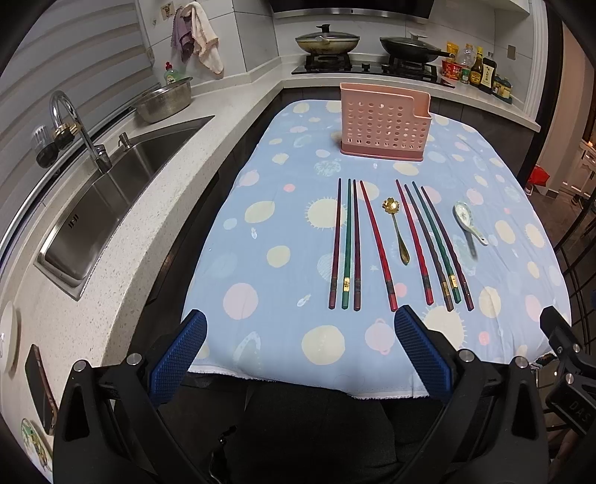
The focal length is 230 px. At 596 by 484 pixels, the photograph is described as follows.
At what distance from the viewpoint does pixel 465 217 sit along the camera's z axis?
31.6 cm

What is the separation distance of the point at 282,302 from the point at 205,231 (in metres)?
0.209

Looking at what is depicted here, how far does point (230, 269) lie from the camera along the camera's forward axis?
0.306m

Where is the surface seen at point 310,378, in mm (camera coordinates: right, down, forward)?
(12, 146, 214)

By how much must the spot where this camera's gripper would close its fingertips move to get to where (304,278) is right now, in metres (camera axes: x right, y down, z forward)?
(0.008, 0.012, 0.158)

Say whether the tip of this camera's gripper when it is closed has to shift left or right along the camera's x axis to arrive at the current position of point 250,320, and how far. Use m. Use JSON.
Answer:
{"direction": "left", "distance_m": 0.057}

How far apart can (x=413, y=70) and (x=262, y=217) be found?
3.637 feet

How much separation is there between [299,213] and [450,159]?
391mm

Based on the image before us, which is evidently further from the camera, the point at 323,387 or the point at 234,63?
the point at 234,63

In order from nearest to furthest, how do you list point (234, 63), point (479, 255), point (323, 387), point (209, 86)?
1. point (323, 387)
2. point (479, 255)
3. point (234, 63)
4. point (209, 86)

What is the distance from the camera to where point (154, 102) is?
0.599 m

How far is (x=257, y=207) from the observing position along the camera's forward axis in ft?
1.227

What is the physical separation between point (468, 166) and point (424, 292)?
1.206 feet

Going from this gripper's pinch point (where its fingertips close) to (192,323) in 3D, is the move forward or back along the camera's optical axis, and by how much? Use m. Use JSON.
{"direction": "back", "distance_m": 0.036}

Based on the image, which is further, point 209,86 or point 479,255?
point 209,86

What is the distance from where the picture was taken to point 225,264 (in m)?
0.312

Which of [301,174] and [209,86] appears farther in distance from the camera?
[209,86]

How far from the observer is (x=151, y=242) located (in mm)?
270

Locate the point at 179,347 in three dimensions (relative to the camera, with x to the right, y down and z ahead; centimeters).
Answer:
(-5.0, 4.4, 8.0)

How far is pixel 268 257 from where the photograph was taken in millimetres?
314

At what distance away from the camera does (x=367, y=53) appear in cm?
98.5

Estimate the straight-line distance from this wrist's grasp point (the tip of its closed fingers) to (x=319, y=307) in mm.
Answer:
140

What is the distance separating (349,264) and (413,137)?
0.306 m

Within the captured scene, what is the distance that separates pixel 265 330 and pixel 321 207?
0.675 feet

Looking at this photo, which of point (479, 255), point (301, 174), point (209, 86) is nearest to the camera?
point (479, 255)

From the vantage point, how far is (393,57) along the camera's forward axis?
0.838m

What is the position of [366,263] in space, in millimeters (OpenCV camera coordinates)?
(89, 29, 292)
